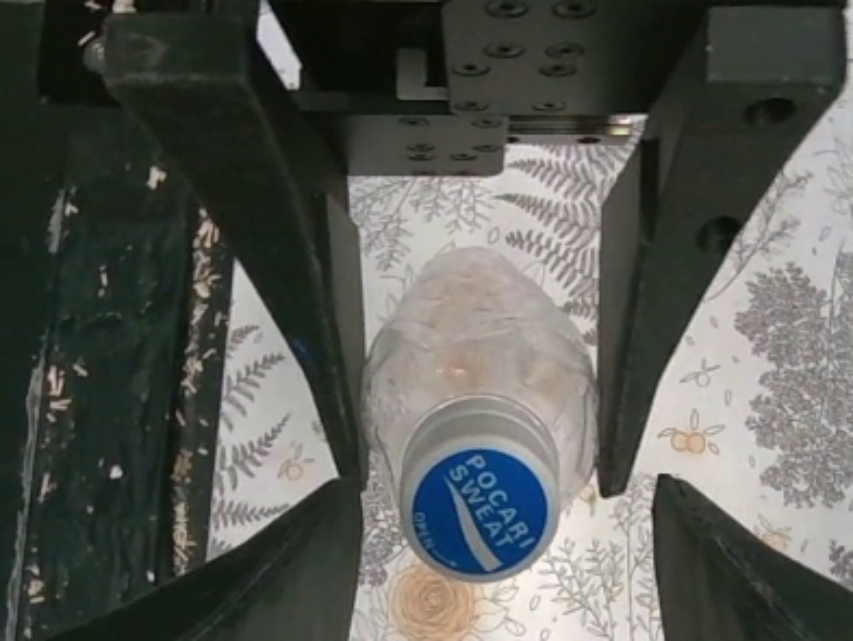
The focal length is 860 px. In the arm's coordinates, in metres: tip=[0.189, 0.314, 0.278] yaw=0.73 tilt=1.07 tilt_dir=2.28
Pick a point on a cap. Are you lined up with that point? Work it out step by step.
Cap: at (478, 476)
Going straight down, the gripper lands at: (506, 499)
Offset right in the image ≈ -0.005 m
Offset up in the image ≈ 0.003 m
Image right, in the arm's axes = (cos(yaw), sin(yaw)) = (cos(0.73), sin(0.73)) = (0.745, 0.667)
Image up, in the arm's axes = (-sin(yaw), cos(yaw)) = (-0.667, 0.745)
Move = offset right · image right + offset up · image up = -0.005 · (0.745, 0.667) + 0.003 · (-0.667, 0.745) = (-0.006, -0.001) m
New position = tip + move = (0.189, 0.314) + (-0.006, -0.001) = (0.183, 0.313) m
Distance to move = √((-0.006)² + (-0.001)²) = 0.006 m
Lined up (within 0.02 m)? 0.006 < 0.02, so yes
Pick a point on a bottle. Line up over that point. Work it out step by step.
Bottle: at (478, 372)
Going straight down, the gripper lands at: (506, 499)
Offset right in the image ≈ -0.005 m
Offset up in the image ≈ 0.029 m
Image right, in the arm's axes = (cos(yaw), sin(yaw)) = (cos(0.73), sin(0.73)) = (0.745, 0.667)
Image up, in the arm's axes = (-sin(yaw), cos(yaw)) = (-0.667, 0.745)
Move = offset right · image right + offset up · image up = -0.005 · (0.745, 0.667) + 0.029 · (-0.667, 0.745) = (-0.023, 0.018) m
New position = tip + move = (0.189, 0.314) + (-0.023, 0.018) = (0.166, 0.332) m
Distance to move = √((-0.023)² + 0.018²) = 0.029 m
Lined up already (within 0.02 m)? 0.029 ≥ 0.02, so no
